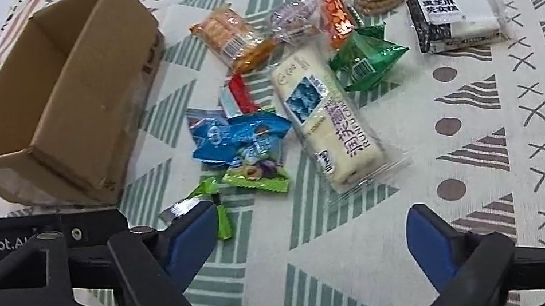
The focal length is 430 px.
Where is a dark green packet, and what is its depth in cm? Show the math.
Pixel: (364, 59)
Endpoints: (345, 40), (384, 75)
Size in the image = sqrt((384 - 345)**2 + (75 - 40)**2) = 52 px
Actual size ~ 3.8 cm
Depth = focal length * actual size / size in the image = 430 * 3.8 / 52 = 31.4 cm
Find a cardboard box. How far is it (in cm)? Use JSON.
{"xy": [53, 134], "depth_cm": 26.5}
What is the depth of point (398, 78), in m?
0.306
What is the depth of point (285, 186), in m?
0.277
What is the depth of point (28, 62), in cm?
39.3
